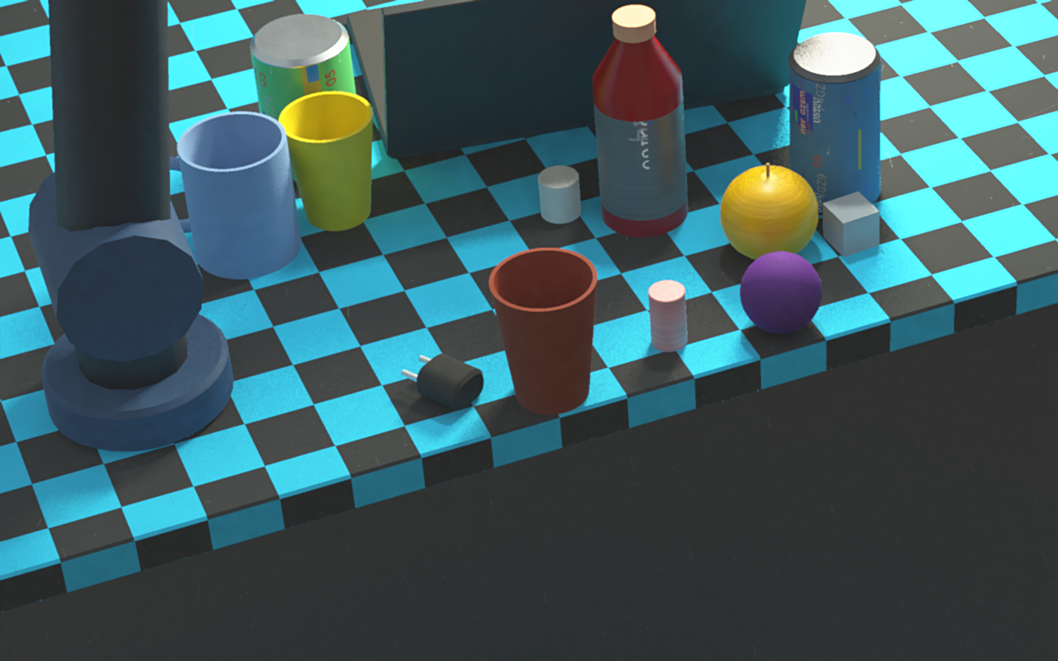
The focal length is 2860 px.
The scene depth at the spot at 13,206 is 2.2m.
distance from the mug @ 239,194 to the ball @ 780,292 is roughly 0.4m
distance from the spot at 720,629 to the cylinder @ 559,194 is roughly 1.0m
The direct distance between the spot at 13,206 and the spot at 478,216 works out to 0.4m.
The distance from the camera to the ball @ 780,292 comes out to 2.0m.
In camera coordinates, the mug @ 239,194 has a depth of 2.0m.
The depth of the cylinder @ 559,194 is 2.1m.
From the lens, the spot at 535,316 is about 1.9m away.
